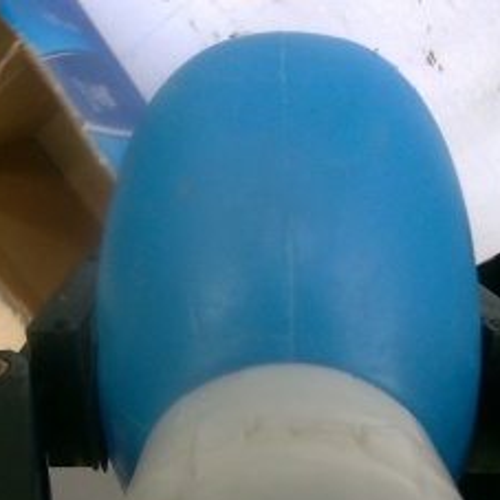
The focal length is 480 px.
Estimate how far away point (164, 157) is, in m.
0.077
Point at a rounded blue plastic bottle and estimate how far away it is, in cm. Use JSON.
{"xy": [287, 258], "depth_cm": 6.8}
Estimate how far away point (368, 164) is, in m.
0.073
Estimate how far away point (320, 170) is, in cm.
7.2
